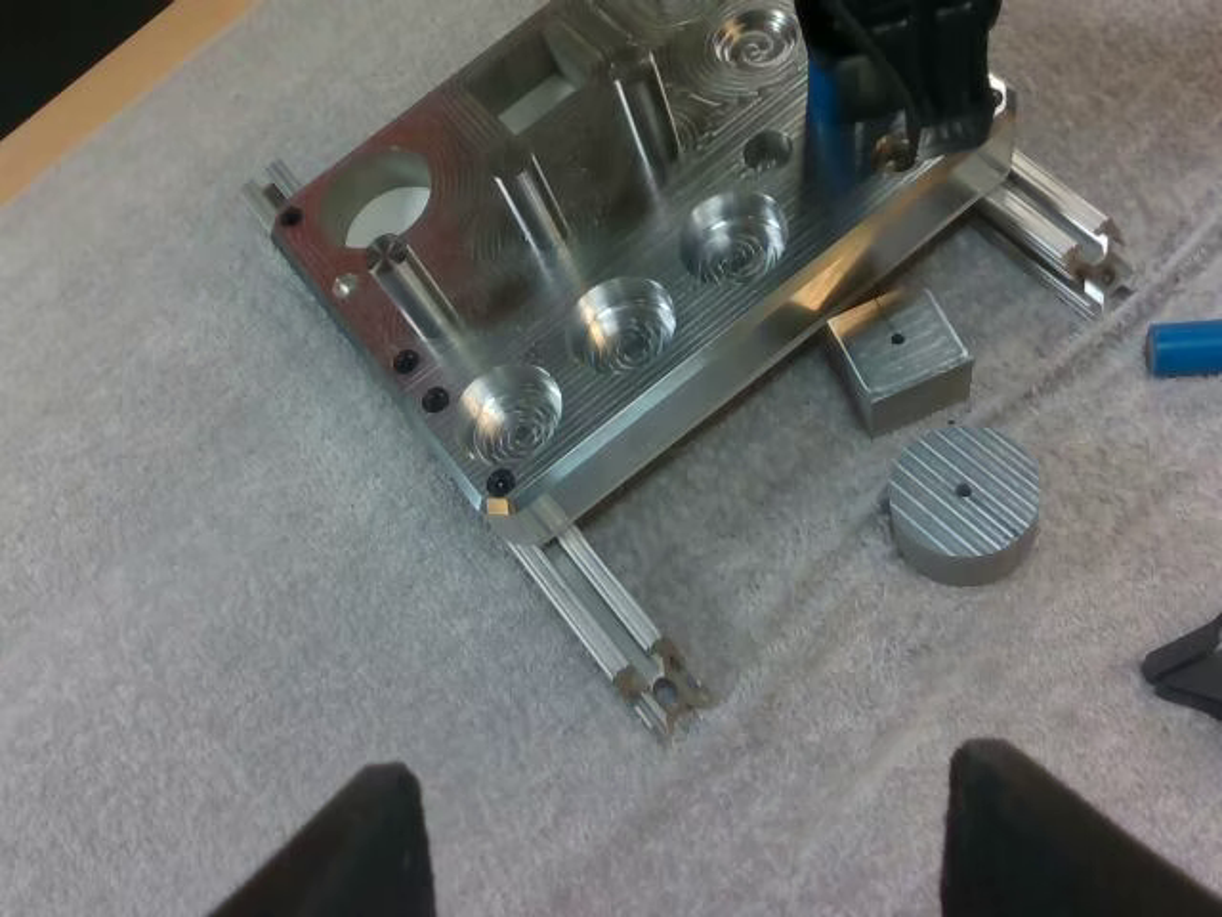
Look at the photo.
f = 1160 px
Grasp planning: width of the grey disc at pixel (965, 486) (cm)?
4.7
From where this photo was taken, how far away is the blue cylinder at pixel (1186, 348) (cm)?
41.5
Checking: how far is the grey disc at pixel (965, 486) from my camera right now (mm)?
396
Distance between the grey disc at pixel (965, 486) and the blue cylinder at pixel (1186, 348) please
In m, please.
0.098
